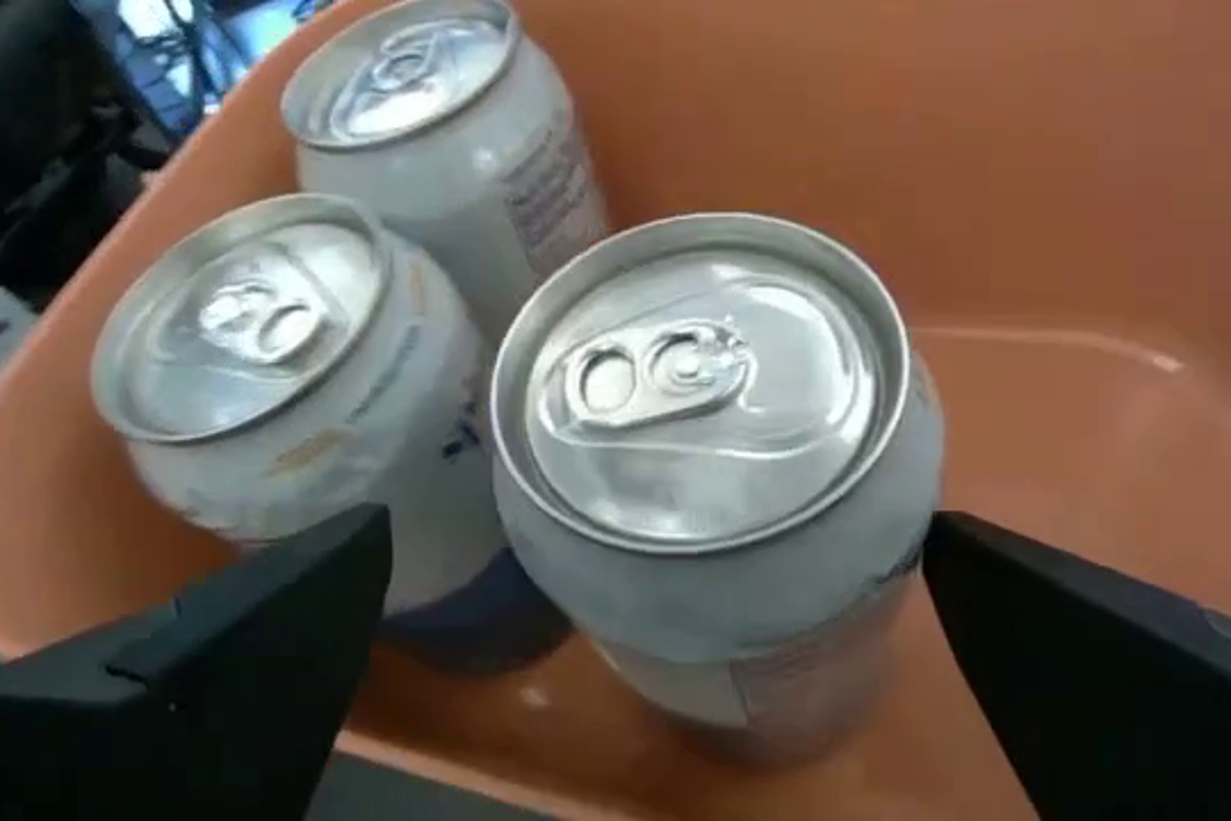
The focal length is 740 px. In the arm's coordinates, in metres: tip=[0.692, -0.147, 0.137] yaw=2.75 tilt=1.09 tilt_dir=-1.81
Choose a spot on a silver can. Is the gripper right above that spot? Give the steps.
Silver can: at (707, 466)
Going straight down, the gripper lands at: (663, 546)
Error right in the image ≈ 0.009 m
Error up in the image ≈ 0.001 m
Image right, in the arm's axes = (cos(yaw), sin(yaw)) = (cos(2.75), sin(2.75)) = (-0.924, 0.382)
Image up, in the arm's axes = (-sin(yaw), cos(yaw)) = (-0.382, -0.924)
Move = error right * image right + error up * image up = 0.009 * (-0.924, 0.382) + 0.001 * (-0.382, -0.924) = (-0.009, 0.003) m
New position = tip + move = (0.692, -0.147) + (-0.009, 0.003) = (0.683, -0.144) m
Distance to move = sqrt((-0.009)^2 + 0.003^2) = 0.009 m
Lined up (within 0.02 m)? 0.009 < 0.02, so yes
